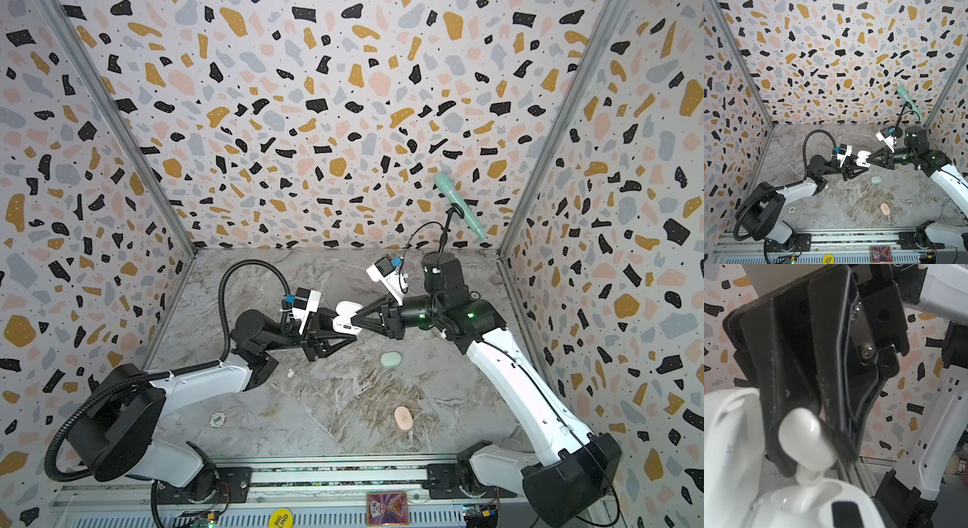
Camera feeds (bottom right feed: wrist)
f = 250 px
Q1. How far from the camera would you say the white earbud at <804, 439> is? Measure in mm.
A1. 75 millimetres

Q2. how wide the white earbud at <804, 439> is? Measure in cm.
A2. 1.3 centimetres

